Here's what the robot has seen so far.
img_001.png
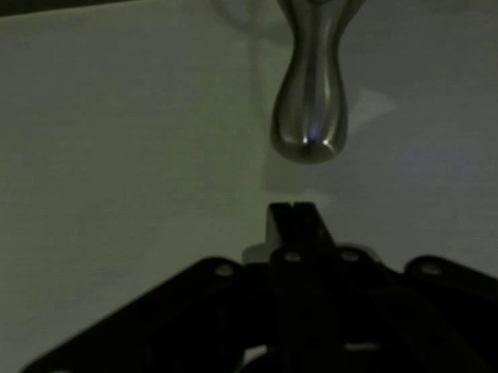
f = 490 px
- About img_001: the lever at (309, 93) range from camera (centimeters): 17.7
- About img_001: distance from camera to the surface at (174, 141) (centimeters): 32.1
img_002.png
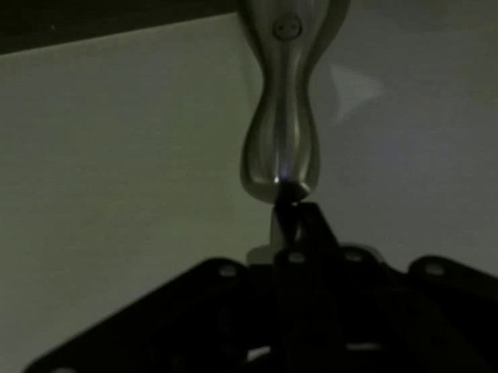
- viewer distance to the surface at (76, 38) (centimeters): 33.8
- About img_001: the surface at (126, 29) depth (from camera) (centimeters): 33.7
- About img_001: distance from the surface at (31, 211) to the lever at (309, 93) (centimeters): 23.2
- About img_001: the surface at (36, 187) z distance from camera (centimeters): 32.9
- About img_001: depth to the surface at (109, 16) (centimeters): 34.0
